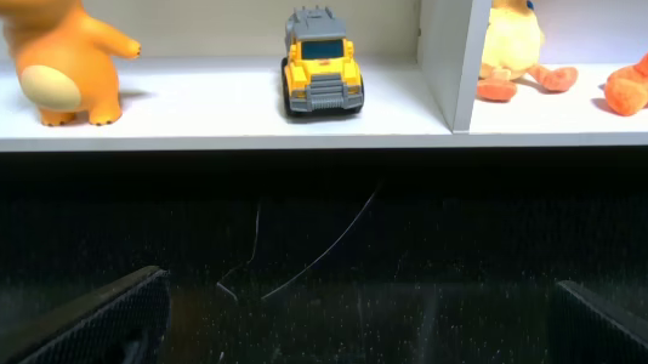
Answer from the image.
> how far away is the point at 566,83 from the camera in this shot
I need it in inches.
13.0 inches from the camera.
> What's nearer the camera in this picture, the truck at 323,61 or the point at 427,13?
The truck at 323,61 sits closer.
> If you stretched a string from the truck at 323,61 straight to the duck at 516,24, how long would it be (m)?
Around 0.176 meters, point to point.
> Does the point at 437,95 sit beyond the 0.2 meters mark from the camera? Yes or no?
Yes
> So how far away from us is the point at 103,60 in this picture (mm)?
That's 306 millimeters.
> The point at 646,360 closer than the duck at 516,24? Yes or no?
Yes
